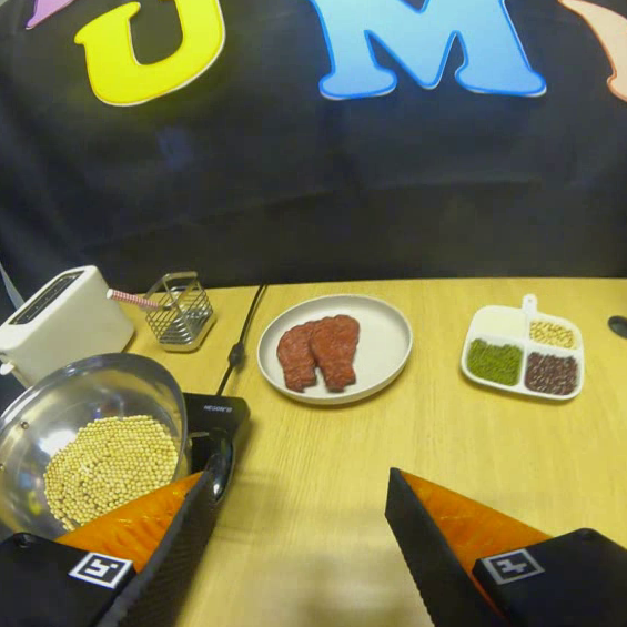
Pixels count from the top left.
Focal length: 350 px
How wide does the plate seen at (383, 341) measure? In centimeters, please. 20.4
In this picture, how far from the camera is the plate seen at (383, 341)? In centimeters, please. 47.3
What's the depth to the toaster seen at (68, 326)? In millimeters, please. 462
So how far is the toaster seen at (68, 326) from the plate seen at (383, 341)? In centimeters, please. 46.9
